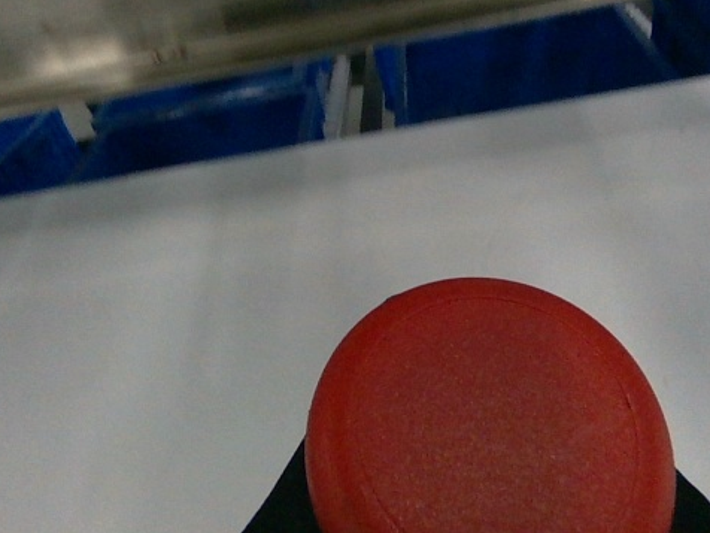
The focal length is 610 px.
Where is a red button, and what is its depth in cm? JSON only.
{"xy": [487, 433], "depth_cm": 6.4}
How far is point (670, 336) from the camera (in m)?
0.236
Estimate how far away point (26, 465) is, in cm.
24.6
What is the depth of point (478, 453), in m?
0.063
